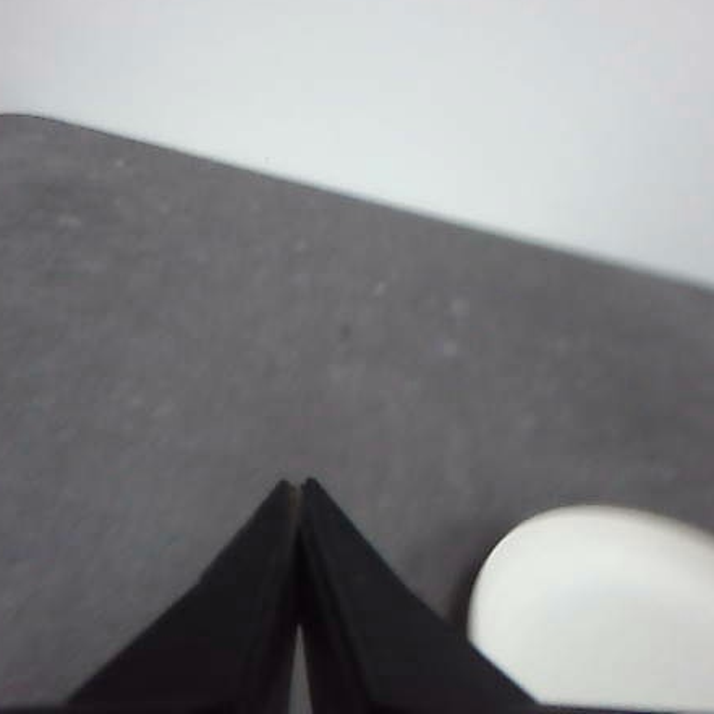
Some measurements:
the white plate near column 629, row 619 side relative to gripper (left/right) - Right.
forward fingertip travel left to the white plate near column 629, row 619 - 6.4 inches.
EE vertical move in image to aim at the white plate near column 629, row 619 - Down.
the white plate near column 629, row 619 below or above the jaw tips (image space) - Below.
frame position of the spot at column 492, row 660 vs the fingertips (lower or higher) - Lower.
